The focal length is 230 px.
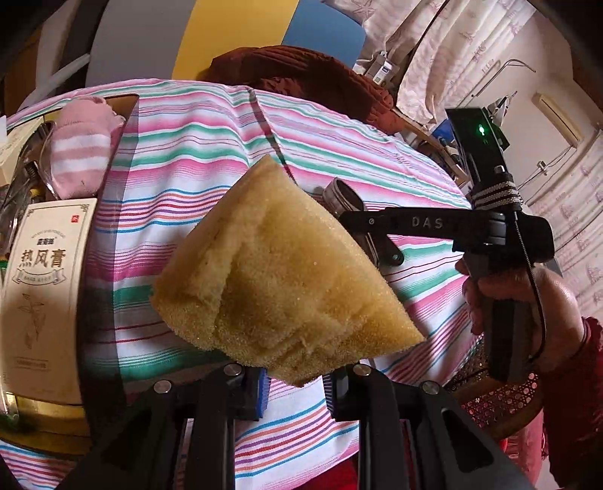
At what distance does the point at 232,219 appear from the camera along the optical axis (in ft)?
0.225

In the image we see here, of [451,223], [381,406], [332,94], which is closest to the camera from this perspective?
[381,406]

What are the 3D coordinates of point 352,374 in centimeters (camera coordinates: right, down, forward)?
(2.1, 4.3, 8.0)

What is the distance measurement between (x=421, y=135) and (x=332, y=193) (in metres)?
1.137

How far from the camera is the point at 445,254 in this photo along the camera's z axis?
31.0 cm

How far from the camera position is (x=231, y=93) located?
0.318 metres

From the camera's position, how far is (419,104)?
104.3cm

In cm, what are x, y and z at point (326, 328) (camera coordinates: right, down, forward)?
(0.9, 2.1, 7.3)

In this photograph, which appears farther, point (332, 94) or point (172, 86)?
point (332, 94)

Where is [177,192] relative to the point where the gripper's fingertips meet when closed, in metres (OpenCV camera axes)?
(-0.093, -0.089, 0.026)

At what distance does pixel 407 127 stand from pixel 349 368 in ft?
3.911

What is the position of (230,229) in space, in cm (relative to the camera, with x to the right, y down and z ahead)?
(-2.1, -1.0, 6.9)

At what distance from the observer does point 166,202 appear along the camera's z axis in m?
0.147

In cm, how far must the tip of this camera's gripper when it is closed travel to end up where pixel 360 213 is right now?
11.6

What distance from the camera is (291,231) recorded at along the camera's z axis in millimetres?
70

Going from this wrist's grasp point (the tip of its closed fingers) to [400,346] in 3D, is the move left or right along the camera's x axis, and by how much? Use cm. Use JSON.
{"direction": "right", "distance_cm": 3.7}

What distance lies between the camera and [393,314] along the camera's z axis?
0.242ft

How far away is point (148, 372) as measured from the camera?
9.5 cm

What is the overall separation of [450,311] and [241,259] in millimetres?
279

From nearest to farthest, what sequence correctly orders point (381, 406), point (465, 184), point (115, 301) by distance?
1. point (381, 406)
2. point (115, 301)
3. point (465, 184)

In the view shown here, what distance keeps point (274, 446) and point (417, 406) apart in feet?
0.279

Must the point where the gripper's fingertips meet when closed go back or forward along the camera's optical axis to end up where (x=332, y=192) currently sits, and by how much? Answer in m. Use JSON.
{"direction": "forward", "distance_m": 0.089}

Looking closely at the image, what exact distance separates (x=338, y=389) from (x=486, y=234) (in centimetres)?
12.5

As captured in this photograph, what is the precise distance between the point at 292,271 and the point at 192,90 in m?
0.362

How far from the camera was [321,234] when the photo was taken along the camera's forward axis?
7.2 centimetres

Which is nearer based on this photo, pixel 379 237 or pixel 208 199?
pixel 208 199

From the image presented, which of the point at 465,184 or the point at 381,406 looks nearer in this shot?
the point at 381,406
